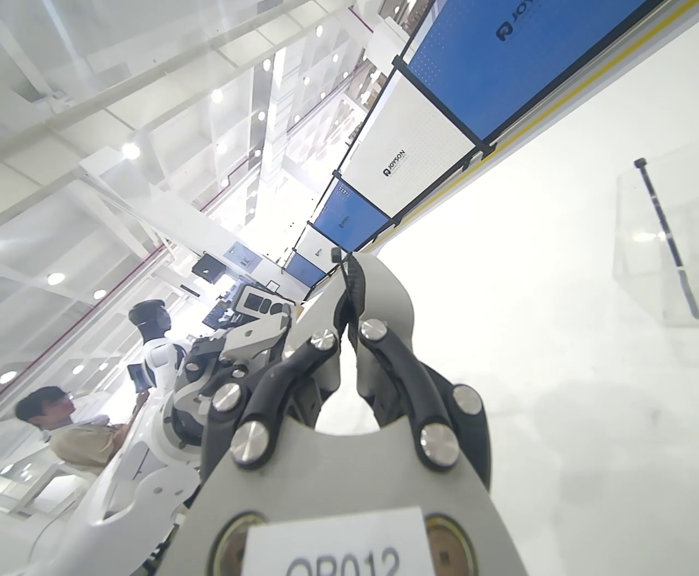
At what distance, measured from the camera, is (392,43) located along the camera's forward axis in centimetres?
424.2

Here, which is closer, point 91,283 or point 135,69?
point 135,69

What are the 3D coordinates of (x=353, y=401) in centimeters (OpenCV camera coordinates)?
(-1.6, 19.0, 35.1)

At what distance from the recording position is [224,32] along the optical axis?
326.7 centimetres

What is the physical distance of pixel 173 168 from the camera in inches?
145.05

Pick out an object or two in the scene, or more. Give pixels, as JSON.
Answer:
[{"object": "held zip tie", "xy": [335, 256]}]

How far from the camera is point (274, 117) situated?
460.0 centimetres

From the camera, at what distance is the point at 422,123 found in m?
2.19

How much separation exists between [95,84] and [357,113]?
13.628ft

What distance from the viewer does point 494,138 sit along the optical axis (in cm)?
205.8

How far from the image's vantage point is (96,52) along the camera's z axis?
2.40m

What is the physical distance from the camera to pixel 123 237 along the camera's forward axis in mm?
3807

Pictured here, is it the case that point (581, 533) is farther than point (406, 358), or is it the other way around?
point (581, 533)

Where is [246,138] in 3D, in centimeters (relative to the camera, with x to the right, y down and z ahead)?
(-218.0, -243.1, 446.9)

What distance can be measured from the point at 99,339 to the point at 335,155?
18.481ft

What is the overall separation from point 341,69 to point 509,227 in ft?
21.06

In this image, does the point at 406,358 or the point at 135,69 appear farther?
the point at 135,69

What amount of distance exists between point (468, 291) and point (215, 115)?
16.067 feet
